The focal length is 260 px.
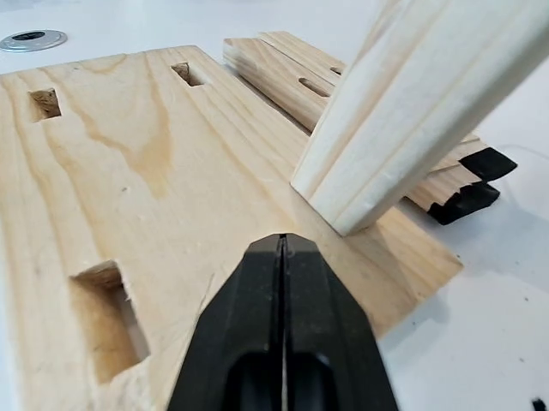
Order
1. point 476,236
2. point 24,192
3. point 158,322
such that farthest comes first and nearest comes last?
1. point 476,236
2. point 24,192
3. point 158,322

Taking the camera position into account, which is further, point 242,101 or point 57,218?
point 242,101

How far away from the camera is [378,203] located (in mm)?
95

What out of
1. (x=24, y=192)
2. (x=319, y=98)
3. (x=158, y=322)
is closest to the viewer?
(x=158, y=322)

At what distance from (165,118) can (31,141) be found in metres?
0.06

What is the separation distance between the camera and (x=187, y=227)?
0.10 metres

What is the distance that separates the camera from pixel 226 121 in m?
0.15

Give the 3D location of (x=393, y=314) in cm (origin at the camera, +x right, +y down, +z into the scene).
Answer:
(3.8, 3.1, 8.8)

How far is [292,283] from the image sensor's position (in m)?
0.07

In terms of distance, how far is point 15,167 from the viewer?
0.11 m

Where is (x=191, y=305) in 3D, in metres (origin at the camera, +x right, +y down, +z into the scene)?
(-0.029, 0.026, 0.084)

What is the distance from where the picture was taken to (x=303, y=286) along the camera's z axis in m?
0.07

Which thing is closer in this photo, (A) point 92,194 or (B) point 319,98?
(A) point 92,194

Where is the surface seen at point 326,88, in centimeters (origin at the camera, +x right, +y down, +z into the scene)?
(3.6, -10.5, 20.0)

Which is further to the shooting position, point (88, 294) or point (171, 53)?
point (171, 53)

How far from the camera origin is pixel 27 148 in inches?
4.71

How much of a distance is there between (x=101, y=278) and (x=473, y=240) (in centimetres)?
17.8

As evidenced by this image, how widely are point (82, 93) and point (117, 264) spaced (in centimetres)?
12.3

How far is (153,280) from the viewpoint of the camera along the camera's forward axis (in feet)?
0.29

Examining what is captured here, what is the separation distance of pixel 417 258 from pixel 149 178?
11.8 cm

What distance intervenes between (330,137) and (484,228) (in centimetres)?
11.7

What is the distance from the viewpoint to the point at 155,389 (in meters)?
0.07

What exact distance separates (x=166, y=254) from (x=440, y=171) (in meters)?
0.16
